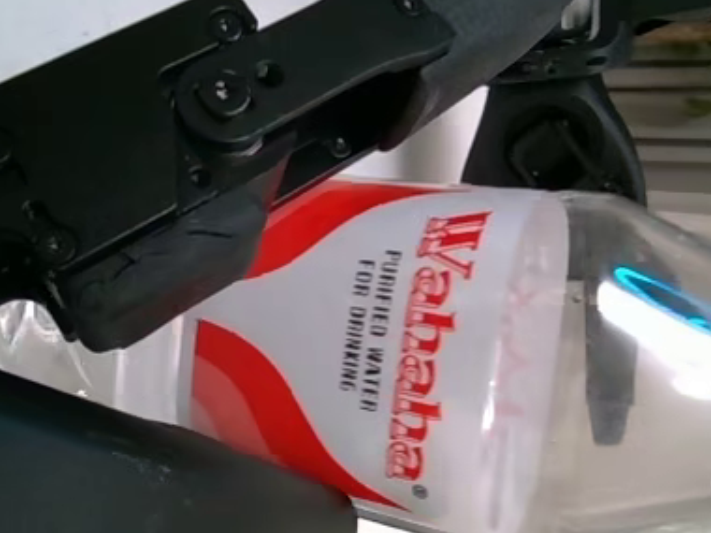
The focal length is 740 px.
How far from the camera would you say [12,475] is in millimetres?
56

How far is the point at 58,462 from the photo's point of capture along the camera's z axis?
0.059 meters

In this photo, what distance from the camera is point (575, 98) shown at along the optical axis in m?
0.301

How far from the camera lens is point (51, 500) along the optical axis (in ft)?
0.192

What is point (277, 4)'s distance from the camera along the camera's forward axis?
0.253 m
